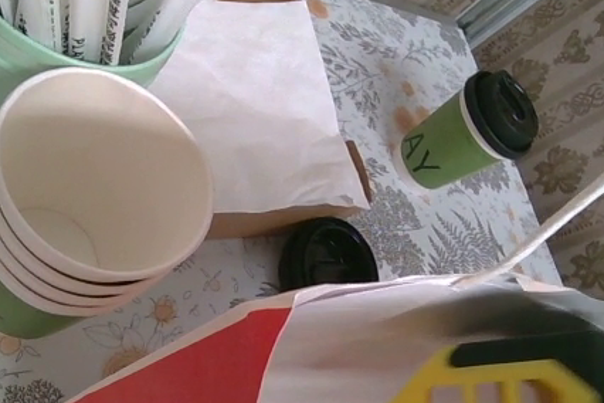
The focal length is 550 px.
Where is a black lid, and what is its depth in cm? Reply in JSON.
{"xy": [499, 104], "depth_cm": 49.2}
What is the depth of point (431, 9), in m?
0.769
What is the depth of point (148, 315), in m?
0.375
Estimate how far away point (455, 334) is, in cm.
16.9
